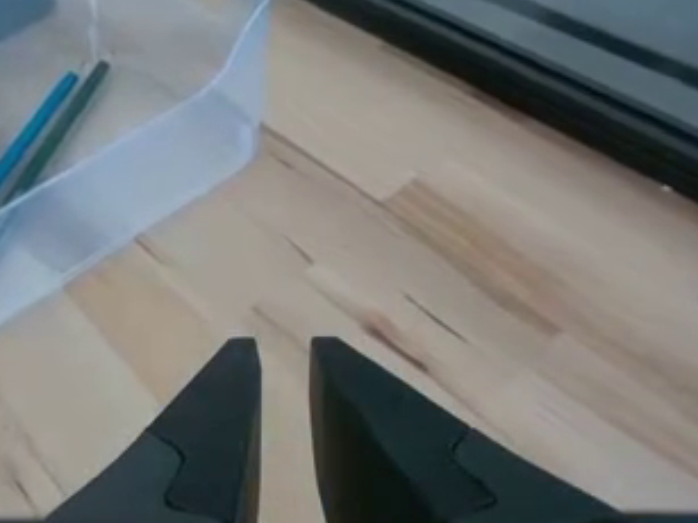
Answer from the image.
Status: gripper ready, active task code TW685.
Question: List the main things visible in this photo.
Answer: Plastic bin, two pencil-like sticks, wooden surface, dark-edged object, gripper fingers

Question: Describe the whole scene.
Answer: A dark two-fingered gripper hovers over a light wooden surface with streaky grain. A translucent plastic bin holding a blue and a dark green pencil-like stick sits at the upper left. A black-edged object with a grey surface crosses the upper right corner.

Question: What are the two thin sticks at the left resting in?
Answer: A translucent plastic bin

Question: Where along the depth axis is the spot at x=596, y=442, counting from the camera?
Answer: 26.3 cm

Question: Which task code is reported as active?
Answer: The active task code is TW685.

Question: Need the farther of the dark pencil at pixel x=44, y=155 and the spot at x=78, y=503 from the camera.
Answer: the dark pencil at pixel x=44, y=155

